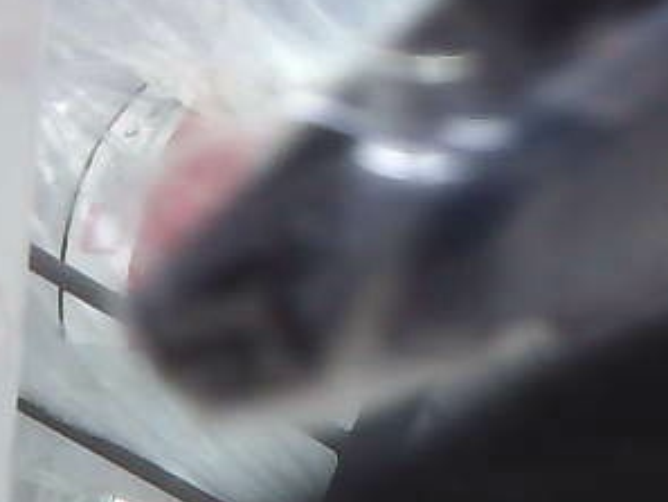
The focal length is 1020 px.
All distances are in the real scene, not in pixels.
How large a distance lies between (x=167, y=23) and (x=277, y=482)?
213 millimetres

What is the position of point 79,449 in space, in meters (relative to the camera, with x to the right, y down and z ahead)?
(-0.130, 0.102, 0.526)

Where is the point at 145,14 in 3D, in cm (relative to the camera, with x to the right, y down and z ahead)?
(-6.6, -8.2, 37.4)

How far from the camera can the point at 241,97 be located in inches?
15.82

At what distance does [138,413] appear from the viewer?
0.494 m

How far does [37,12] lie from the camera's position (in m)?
0.392

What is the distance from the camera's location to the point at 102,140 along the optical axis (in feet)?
1.699

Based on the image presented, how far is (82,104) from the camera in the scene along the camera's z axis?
543mm

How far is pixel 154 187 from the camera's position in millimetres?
486

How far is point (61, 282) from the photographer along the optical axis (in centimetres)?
47.2

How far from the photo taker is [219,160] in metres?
0.477

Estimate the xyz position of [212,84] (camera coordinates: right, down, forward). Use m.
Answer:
(-0.045, -0.062, 0.397)

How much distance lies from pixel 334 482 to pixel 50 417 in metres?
0.198

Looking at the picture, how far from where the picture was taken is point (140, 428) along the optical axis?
49.9 cm
